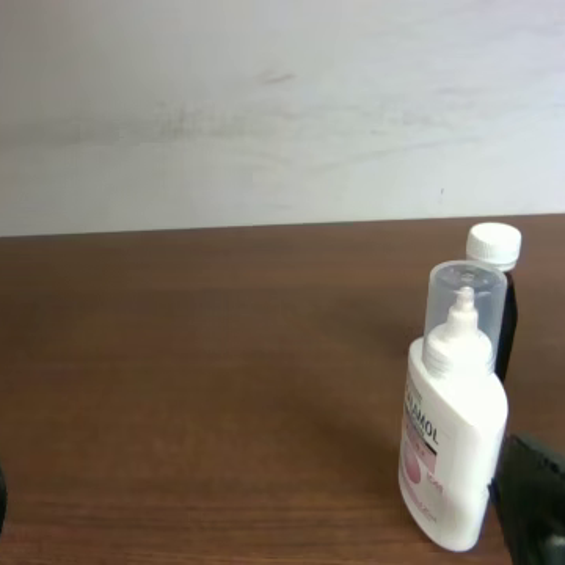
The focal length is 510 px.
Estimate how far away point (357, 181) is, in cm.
59.3
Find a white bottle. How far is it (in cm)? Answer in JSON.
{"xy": [457, 400], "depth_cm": 21.6}
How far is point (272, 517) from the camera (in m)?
0.280
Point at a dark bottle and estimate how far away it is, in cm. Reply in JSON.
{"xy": [495, 237], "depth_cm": 30.4}
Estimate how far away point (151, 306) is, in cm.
48.9
